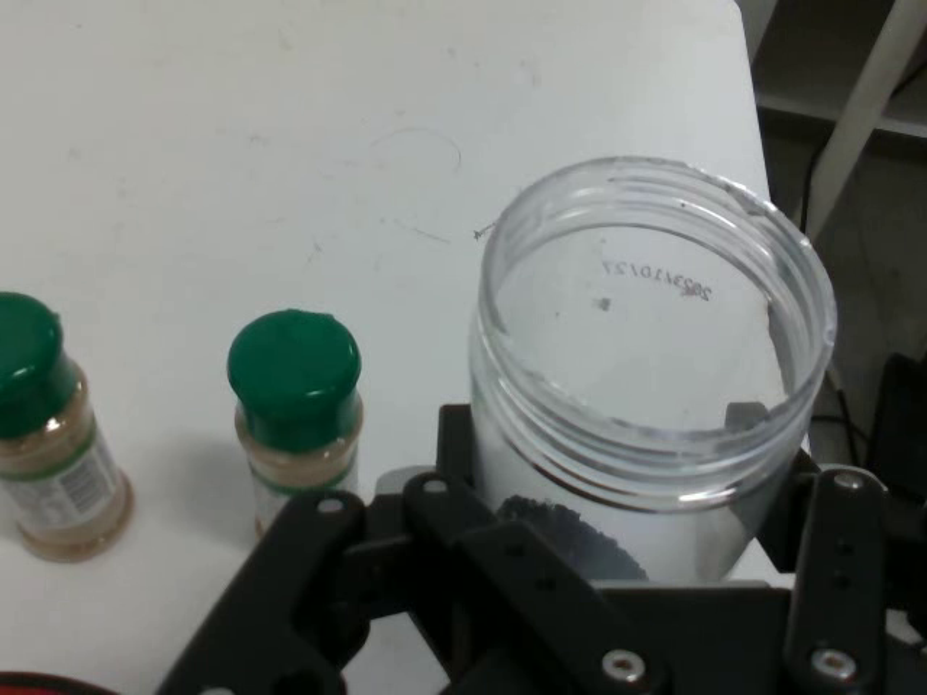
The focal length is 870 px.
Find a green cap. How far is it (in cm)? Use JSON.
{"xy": [294, 361], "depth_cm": 23.7}
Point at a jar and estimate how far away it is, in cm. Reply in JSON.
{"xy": [613, 459], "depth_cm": 14.4}
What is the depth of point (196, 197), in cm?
41.6
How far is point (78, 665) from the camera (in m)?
0.282
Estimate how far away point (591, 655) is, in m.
0.093
